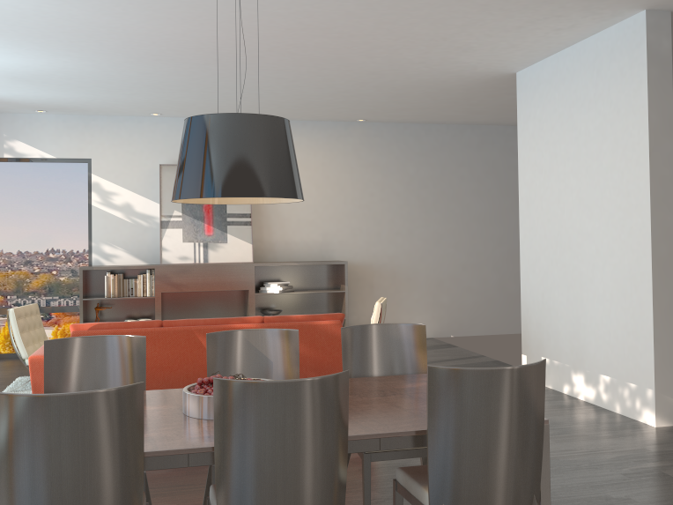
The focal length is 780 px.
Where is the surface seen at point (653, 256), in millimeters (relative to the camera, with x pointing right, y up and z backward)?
(2383, -27, -5791)

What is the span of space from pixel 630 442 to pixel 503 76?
421 centimetres

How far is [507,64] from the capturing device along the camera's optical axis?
7.59 m

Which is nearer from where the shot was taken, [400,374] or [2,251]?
[400,374]

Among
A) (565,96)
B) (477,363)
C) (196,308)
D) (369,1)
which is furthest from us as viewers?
(196,308)

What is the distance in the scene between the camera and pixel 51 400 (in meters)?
2.45

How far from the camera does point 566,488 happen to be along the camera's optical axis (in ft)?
14.6

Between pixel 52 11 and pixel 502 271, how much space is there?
305 inches

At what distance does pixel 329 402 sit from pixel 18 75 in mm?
6550

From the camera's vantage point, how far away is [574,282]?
6.91 metres

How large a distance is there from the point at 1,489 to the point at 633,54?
5.30 meters

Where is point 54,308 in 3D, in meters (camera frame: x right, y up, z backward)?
(-3.68, -0.72, -10.39)

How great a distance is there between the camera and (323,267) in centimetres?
1094

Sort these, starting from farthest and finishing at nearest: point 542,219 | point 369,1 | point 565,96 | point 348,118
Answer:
point 348,118 → point 542,219 → point 565,96 → point 369,1

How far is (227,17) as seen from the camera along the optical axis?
5930 mm

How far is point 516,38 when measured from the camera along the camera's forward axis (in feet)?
21.6

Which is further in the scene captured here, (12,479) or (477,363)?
(477,363)

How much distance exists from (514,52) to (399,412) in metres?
4.80

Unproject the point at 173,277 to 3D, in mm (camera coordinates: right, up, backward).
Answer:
(-2052, -308, -9998)

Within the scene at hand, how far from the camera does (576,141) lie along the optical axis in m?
6.81

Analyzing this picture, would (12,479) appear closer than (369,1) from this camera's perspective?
Yes

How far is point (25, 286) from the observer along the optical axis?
10.3 meters

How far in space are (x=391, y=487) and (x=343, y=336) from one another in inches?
40.4
